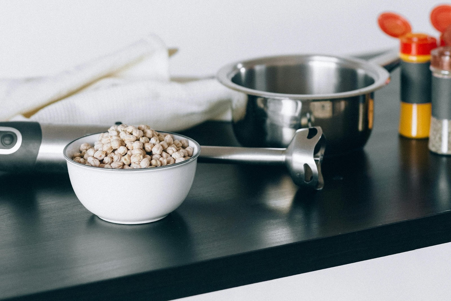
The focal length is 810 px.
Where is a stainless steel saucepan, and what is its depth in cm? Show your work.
Pixel: (306, 98)
Edge pixels: (233, 102), (389, 81)
Size in pixels = √((389 − 233)² + (102 − 81)²) = 157 px
Real size ≈ 17.3 cm
Depth = focal length × real size ÷ size in pixels = 810 × 17.3 ÷ 157 = 89.3 cm
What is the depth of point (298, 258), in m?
0.729
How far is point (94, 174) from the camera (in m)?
0.718
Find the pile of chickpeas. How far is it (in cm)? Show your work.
Pixel: (133, 149)
Edge pixels: (73, 155), (192, 147)
Size in pixels = √((192 − 73)² + (155 − 147)²) = 119 px
Real size ≈ 11.0 cm
Depth = focal length × real size ÷ size in pixels = 810 × 11.0 ÷ 119 = 74.9 cm
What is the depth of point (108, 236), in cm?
73.6
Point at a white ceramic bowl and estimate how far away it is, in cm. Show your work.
Pixel: (131, 186)
Edge pixels: (72, 183), (189, 188)
Size in pixels = √((189 − 72)² + (188 − 183)²) = 117 px
Real size ≈ 10.6 cm
Depth = focal length × real size ÷ size in pixels = 810 × 10.6 ÷ 117 = 73.4 cm
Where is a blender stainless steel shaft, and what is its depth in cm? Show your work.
Pixel: (289, 157)
Edge pixels: (199, 154), (321, 158)
Size in pixels = √((321 − 199)² + (158 − 154)²) = 122 px
Real size ≈ 12.4 cm
Depth = focal length × real size ÷ size in pixels = 810 × 12.4 ÷ 122 = 82.3 cm
